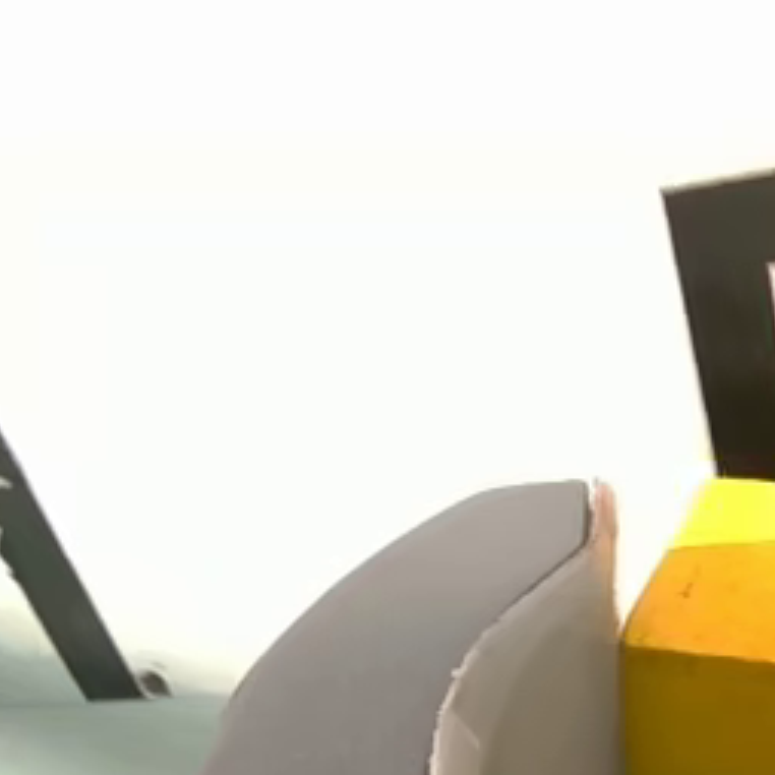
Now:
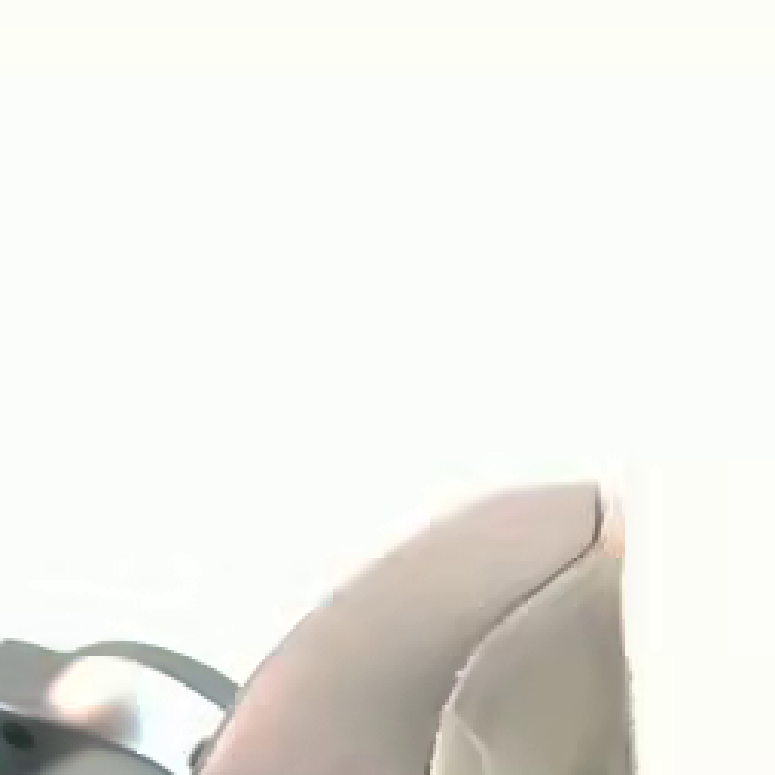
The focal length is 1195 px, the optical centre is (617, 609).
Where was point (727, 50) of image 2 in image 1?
out of view
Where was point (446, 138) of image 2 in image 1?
out of view
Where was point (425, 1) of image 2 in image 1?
out of view
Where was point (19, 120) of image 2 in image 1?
out of view
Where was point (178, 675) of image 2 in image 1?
out of view
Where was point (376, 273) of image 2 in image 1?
out of view
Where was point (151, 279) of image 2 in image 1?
out of view
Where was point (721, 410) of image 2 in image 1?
out of view
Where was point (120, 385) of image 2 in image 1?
out of view
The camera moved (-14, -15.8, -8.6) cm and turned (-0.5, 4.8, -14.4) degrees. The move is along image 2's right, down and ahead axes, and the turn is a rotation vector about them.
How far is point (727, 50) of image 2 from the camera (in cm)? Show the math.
Same point in image 1: out of view, so can't triangulate
Depth by eye ≈ 23.4 cm
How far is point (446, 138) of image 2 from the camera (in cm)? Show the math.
Same point in image 1: out of view, so can't triangulate
Depth by eye ≈ 25.8 cm
